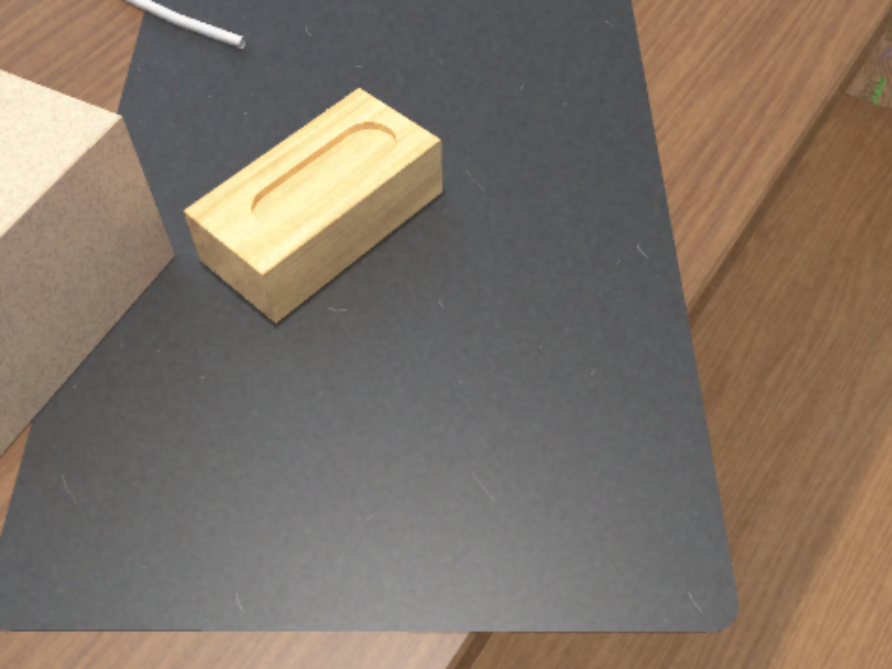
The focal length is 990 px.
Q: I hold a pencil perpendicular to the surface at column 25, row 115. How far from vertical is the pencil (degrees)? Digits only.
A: 0
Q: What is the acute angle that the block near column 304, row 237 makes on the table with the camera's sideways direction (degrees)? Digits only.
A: 47
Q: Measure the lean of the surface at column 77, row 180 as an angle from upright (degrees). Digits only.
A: 0
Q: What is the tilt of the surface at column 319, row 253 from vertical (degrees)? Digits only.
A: 0
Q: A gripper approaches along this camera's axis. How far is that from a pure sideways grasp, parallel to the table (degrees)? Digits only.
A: 54
